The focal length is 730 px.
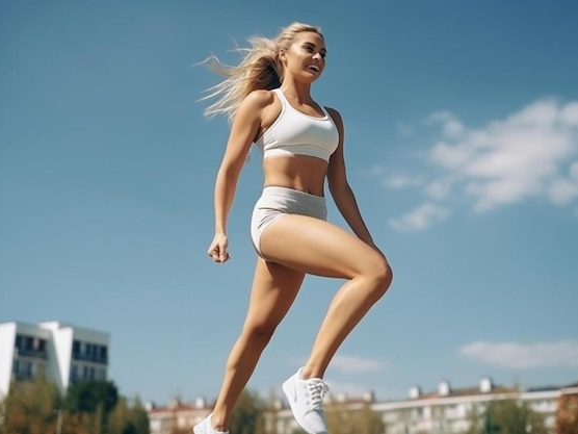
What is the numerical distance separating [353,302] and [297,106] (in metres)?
1.46

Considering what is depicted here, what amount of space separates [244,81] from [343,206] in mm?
1116

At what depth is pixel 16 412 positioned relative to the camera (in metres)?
61.4

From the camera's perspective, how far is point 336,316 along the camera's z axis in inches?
145

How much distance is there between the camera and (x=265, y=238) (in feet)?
13.6

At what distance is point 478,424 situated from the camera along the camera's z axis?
75315 millimetres

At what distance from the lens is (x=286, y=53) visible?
15.6ft

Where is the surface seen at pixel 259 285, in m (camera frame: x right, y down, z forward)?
(-0.18, 0.41, 4.36)

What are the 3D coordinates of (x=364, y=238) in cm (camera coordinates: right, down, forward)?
(45, 13, 441)

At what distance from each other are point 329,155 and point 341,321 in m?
1.24

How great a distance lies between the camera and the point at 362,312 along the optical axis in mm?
3689

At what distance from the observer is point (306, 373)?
3632 millimetres

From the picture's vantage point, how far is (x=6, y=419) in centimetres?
5927

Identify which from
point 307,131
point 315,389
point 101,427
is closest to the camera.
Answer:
point 315,389

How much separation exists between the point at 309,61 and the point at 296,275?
134cm

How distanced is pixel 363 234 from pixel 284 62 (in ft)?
4.17

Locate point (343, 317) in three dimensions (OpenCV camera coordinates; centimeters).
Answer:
(27, 50, 367)

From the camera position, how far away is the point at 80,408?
250 ft

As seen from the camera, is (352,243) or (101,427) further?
(101,427)

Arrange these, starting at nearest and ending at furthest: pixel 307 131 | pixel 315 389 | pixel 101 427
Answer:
pixel 315 389, pixel 307 131, pixel 101 427

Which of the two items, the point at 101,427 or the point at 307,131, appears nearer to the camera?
the point at 307,131

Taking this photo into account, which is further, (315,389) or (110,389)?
(110,389)

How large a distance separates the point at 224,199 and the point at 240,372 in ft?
3.39
